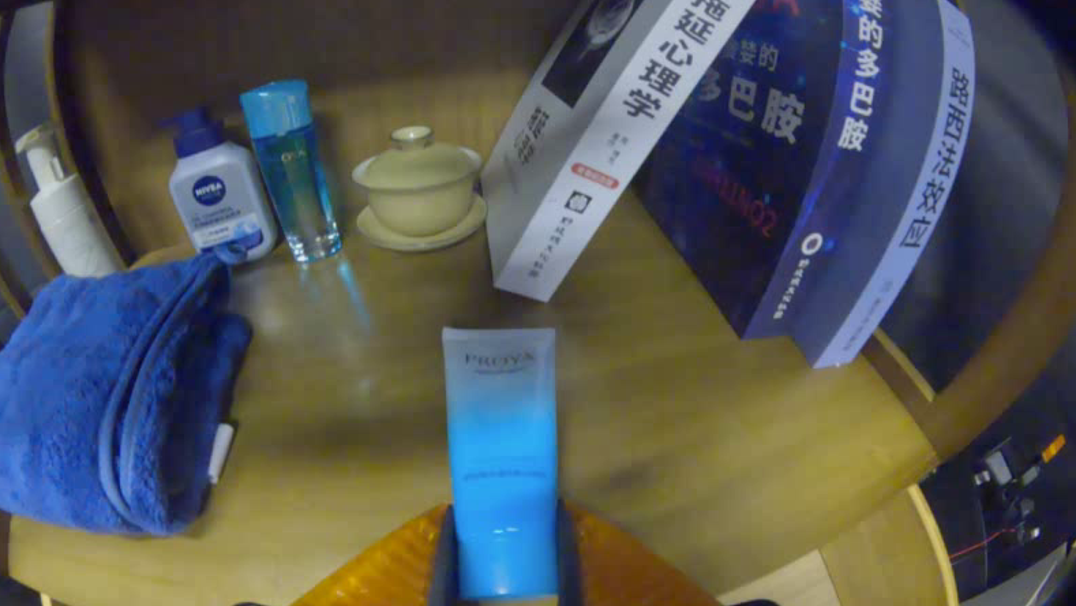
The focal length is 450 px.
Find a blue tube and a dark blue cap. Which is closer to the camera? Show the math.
Blue tube: pixel (497, 497), depth ≈ 13.1 cm
Dark blue cap: pixel (201, 131), depth ≈ 19.4 cm
Compare the depths: 13.1 < 19.4
Closer: blue tube
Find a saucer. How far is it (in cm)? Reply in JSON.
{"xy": [375, 231], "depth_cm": 26.6}
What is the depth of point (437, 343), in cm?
22.0
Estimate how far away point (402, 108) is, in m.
0.277
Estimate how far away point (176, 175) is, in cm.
20.4
